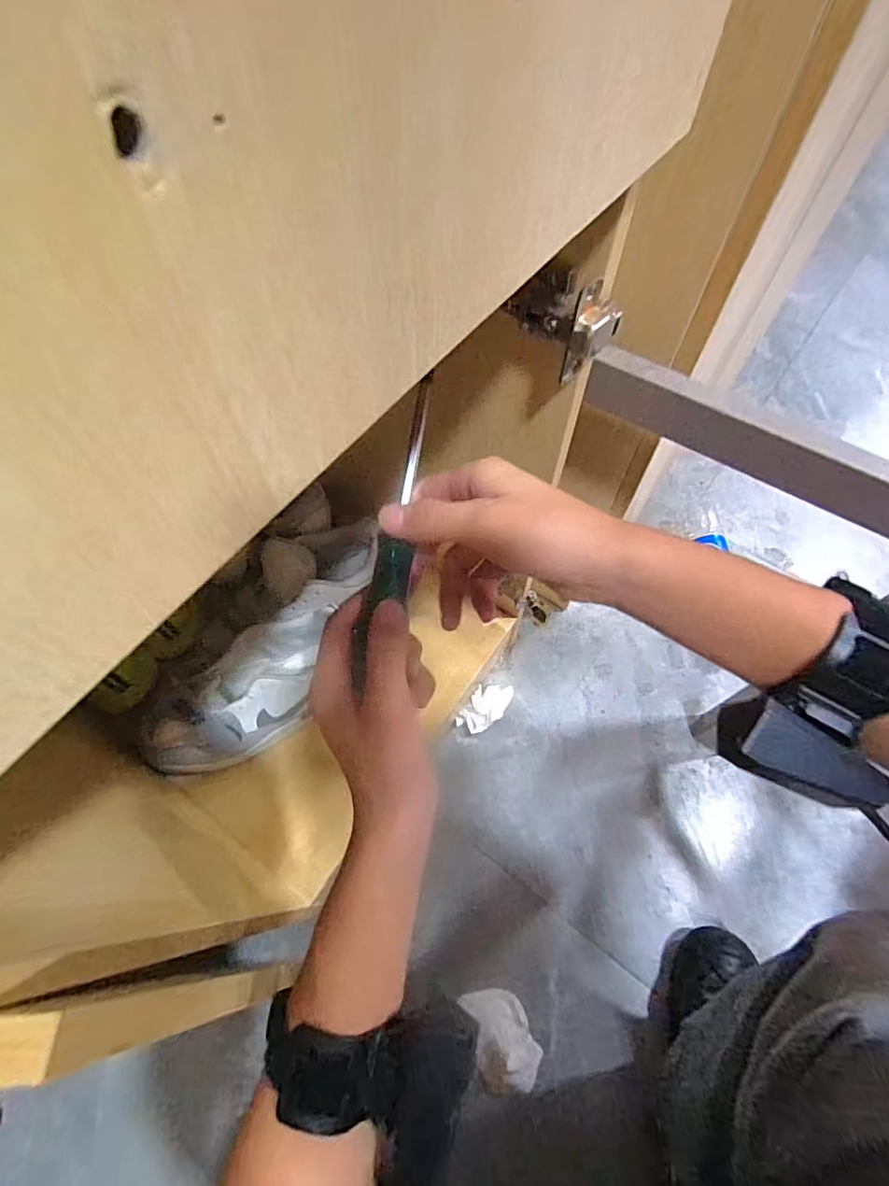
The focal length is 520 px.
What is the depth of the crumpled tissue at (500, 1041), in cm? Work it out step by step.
Edge pixels: (489, 988), (519, 1093)
Physical size ≈ 11.1 cm
Apparent size = sqrt((519 - 489)^2 + (1093 - 988)^2) = 109 px
Distance = focal length * physical size / apparent size = 520 * 11.1 / 109 = 53.0 cm
